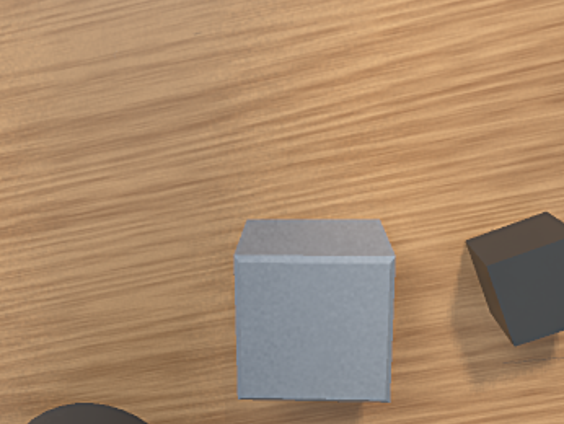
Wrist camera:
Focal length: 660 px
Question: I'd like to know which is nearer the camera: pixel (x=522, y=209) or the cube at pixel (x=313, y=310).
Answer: cube at pixel (x=313, y=310)

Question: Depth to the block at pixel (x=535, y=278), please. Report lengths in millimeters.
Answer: 136

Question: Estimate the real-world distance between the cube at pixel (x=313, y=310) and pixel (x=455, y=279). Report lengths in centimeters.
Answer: 4.6

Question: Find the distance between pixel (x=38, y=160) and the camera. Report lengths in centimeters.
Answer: 15.4

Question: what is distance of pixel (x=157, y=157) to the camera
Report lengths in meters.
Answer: 0.153

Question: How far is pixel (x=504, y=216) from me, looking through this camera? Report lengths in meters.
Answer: 0.153

